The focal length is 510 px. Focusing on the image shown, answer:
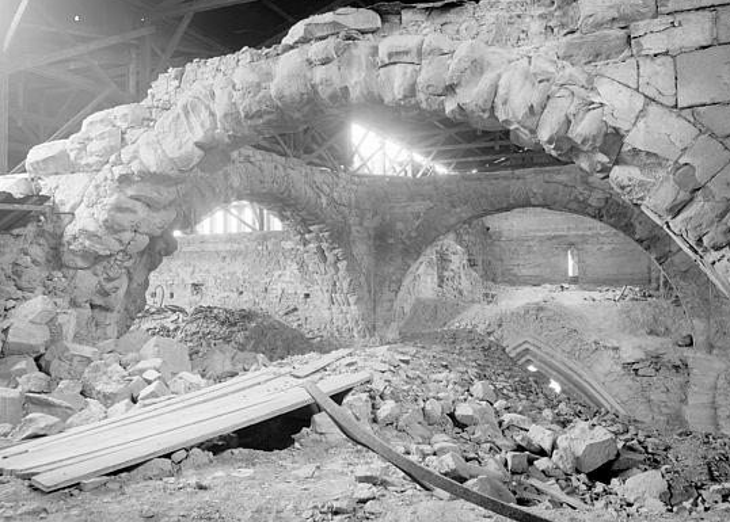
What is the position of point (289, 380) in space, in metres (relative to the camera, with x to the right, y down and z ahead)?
(-0.58, 0.92, 4.01)

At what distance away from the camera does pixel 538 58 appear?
278cm

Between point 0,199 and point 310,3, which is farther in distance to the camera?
point 310,3

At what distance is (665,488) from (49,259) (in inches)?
200

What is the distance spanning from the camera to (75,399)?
11.5 ft

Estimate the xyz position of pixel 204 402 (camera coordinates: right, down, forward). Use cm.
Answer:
(-108, 95, 353)

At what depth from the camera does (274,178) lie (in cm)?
668

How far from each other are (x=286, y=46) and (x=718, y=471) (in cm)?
469

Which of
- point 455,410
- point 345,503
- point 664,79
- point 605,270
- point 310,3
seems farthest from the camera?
point 605,270

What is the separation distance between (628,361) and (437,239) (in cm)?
362

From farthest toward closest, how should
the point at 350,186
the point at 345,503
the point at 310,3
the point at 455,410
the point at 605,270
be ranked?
the point at 605,270 > the point at 350,186 > the point at 310,3 > the point at 455,410 > the point at 345,503

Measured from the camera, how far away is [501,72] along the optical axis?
285 cm

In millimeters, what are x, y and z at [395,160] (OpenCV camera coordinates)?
(884, -2837, 14245)

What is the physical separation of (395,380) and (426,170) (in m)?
10.7

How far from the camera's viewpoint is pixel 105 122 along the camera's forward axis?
188 inches

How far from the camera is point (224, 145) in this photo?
4.24 m

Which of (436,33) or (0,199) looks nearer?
(436,33)

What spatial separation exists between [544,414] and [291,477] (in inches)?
103

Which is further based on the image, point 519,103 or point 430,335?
point 430,335

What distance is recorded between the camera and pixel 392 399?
370 centimetres

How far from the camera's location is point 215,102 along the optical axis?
4.05m

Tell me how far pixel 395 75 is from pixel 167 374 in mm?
2982

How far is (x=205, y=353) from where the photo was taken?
23.5 feet
